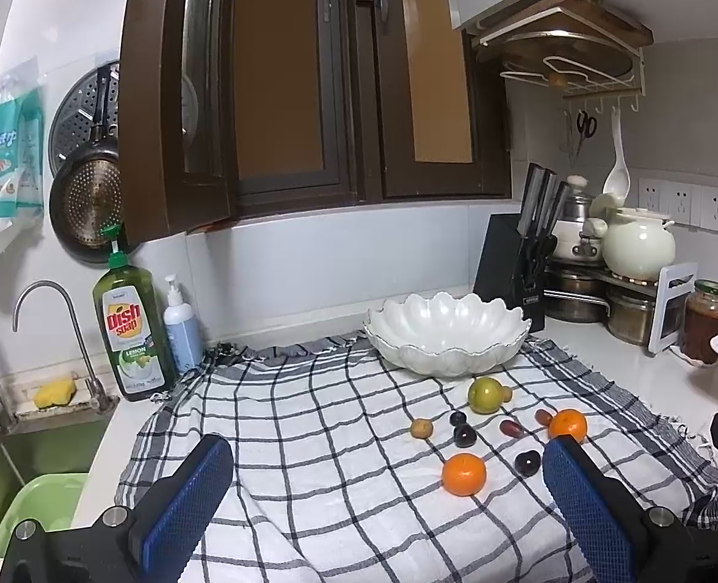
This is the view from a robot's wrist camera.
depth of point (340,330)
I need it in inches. The depth is 29.7 in.
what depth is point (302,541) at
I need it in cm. Estimated at 28.4 cm.
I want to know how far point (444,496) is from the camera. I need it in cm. Somewhere near 32.4 cm.
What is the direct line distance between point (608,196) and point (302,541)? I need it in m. I'd say 0.702 m.
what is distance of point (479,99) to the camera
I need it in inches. Roughly 32.4 in.
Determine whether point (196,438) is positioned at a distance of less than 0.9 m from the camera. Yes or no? yes
